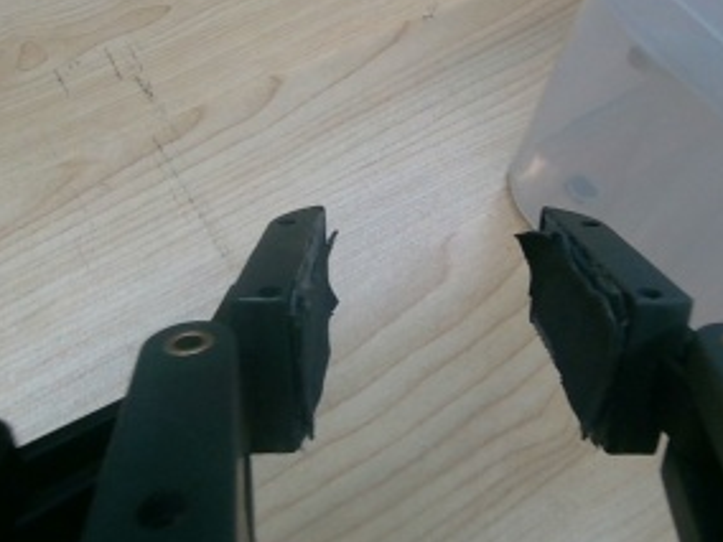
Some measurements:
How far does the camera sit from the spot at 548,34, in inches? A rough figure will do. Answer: Roughly 10 inches.
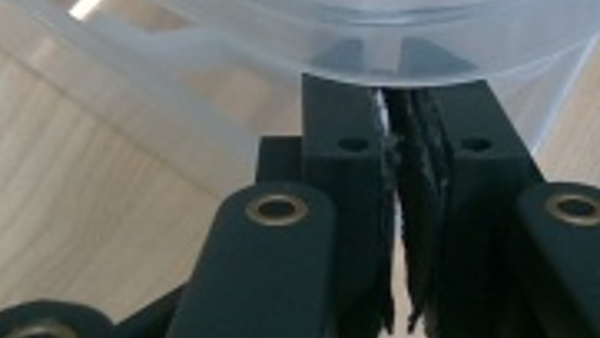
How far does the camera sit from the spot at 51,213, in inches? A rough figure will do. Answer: Roughly 9 inches.
